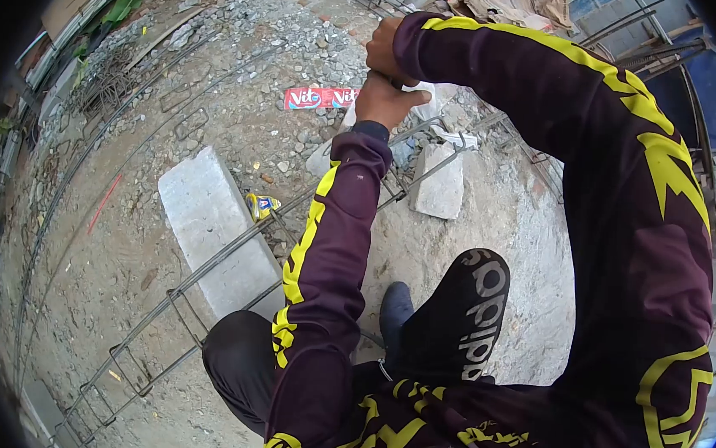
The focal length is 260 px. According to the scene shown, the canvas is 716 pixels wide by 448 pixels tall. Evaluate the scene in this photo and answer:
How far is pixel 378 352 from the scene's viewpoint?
2.135ft

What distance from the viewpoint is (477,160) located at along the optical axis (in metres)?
0.779

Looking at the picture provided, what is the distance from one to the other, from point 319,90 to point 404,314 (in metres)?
0.696

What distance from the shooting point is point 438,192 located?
702 mm

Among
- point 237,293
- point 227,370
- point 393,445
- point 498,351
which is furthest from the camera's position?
point 498,351

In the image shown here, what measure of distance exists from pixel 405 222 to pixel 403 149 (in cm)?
21.9

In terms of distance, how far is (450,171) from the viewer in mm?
703

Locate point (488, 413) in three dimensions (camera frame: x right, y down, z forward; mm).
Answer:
(115, 168, 163)

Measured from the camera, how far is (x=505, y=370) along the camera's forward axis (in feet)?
2.485

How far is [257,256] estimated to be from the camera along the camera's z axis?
449 mm

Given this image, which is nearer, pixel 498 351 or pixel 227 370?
pixel 227 370

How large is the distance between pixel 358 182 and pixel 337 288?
119 millimetres

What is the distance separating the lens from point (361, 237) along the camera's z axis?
11.63 inches

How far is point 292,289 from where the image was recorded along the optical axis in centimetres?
27.5

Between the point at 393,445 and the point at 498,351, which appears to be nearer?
the point at 393,445

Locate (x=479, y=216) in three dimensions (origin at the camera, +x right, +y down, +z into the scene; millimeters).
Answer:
(378, -29, 753)

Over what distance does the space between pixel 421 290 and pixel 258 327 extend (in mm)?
528

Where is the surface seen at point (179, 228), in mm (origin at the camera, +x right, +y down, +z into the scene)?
(-348, 3, 418)

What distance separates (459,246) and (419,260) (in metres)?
0.141

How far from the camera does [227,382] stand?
267mm

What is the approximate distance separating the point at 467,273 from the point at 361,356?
425 mm

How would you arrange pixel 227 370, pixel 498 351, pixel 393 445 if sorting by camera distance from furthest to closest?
pixel 498 351 > pixel 227 370 > pixel 393 445

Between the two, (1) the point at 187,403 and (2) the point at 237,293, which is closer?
(2) the point at 237,293
